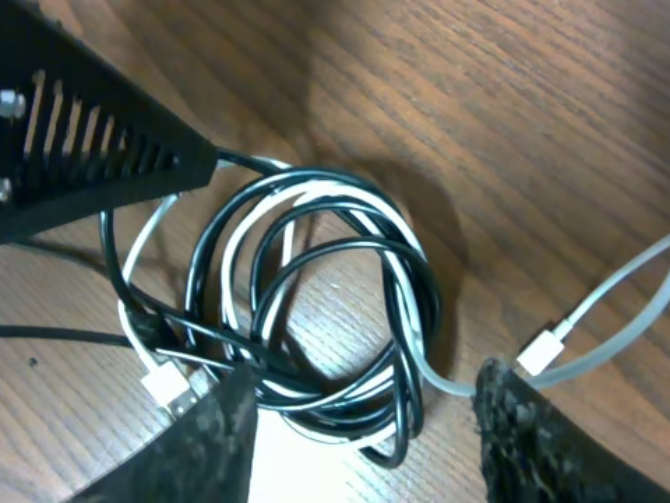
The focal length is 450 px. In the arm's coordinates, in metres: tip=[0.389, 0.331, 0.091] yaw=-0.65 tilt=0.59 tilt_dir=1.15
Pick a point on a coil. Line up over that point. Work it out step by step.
Coil: at (320, 280)
Going straight down, the gripper lands at: (387, 375)
Offset right in the picture ≈ -0.030 m
Offset up in the picture ≈ 0.036 m
Picture right, in the arm's axes = (cos(yaw), sin(yaw)) = (cos(-0.65), sin(-0.65)) = (0.796, -0.605)
Picture up, in the arm's axes = (-sin(yaw), cos(yaw)) = (0.605, 0.796)
Move = offset right · picture right + offset up · picture up = -0.030 · (0.796, -0.605) + 0.036 · (0.605, 0.796) = (-0.002, 0.047) m
Goal = tip + move = (0.389, 0.331) + (-0.002, 0.047) = (0.387, 0.378) m
Length of the move = √((-0.002)² + 0.047²) = 0.047 m
Already lined up (within 0.02 m)? 0.047 ≥ 0.02, so no
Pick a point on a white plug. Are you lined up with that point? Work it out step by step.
White plug: at (546, 348)
Going straight down, the gripper lands at: (387, 375)
Offset right in the picture ≈ 0.061 m
Offset up in the picture ≈ 0.009 m
Picture right, in the arm's axes = (cos(yaw), sin(yaw)) = (cos(-0.65), sin(-0.65)) = (0.796, -0.605)
Picture up, in the arm's axes = (-sin(yaw), cos(yaw)) = (0.605, 0.796)
Move = offset right · picture right + offset up · picture up = 0.061 · (0.796, -0.605) + 0.009 · (0.605, 0.796) = (0.054, -0.030) m
Goal = tip + move = (0.389, 0.331) + (0.054, -0.030) = (0.443, 0.301) m
Length of the move = √(0.054² + (-0.030)²) = 0.062 m
Lined up (within 0.02 m)? 0.062 ≥ 0.02, so no
